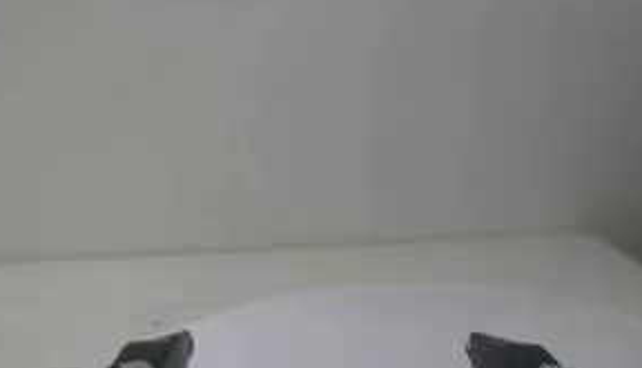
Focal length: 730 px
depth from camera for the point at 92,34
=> About 59.4 cm
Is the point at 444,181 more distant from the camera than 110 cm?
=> No
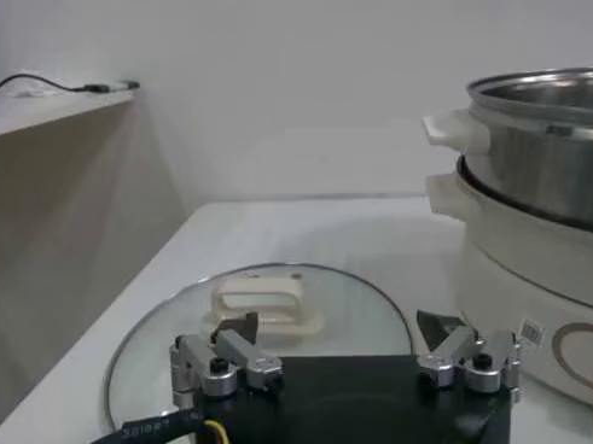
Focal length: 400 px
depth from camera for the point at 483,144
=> About 29.6 cm
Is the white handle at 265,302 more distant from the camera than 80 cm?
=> No
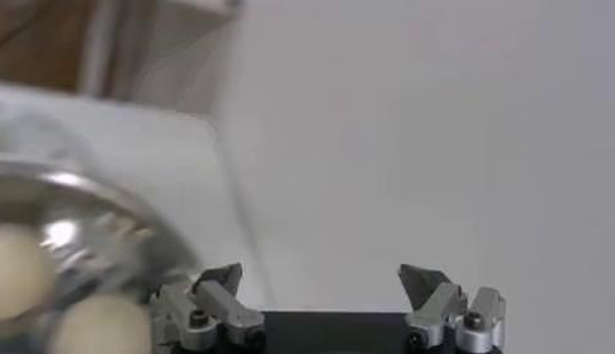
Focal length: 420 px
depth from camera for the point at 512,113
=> About 33.7 cm
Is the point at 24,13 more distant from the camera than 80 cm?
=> Yes
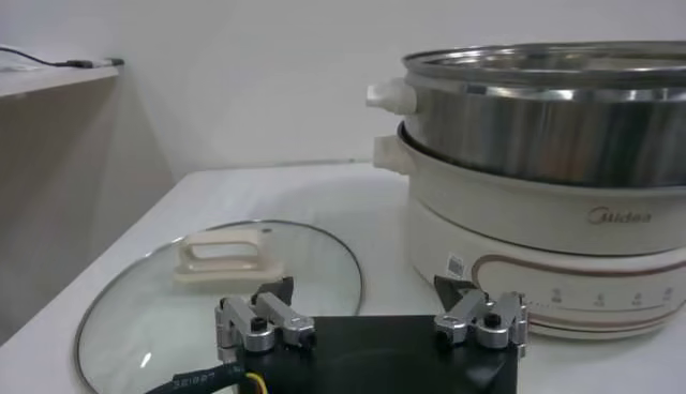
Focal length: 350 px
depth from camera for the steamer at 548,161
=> About 23.3 cm
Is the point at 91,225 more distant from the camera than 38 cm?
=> Yes
